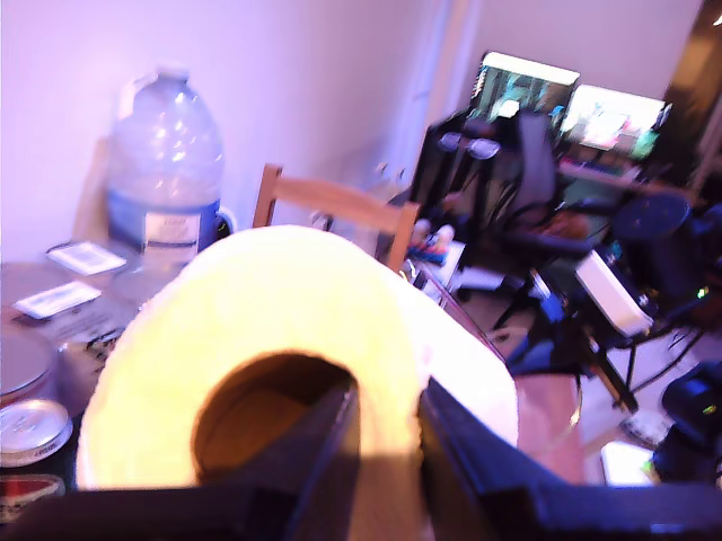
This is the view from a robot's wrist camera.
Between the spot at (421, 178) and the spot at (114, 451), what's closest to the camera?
spot at (114, 451)
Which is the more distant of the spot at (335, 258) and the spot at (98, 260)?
spot at (98, 260)
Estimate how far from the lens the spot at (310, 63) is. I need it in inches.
47.0
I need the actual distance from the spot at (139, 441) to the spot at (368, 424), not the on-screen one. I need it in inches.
2.1
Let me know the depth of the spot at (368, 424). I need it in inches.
4.6
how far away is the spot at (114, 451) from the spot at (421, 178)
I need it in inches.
78.2
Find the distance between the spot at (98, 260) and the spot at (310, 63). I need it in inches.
30.2
